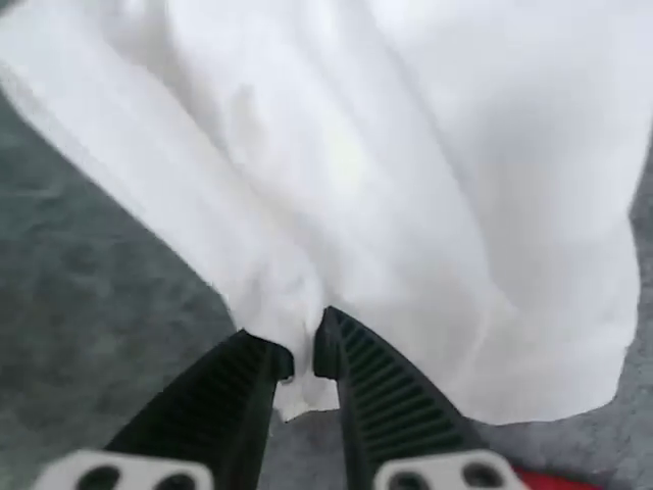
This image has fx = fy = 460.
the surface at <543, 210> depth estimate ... 15.6 centimeters
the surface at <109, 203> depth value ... 12.5 centimeters
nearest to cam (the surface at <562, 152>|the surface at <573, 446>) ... the surface at <562, 152>
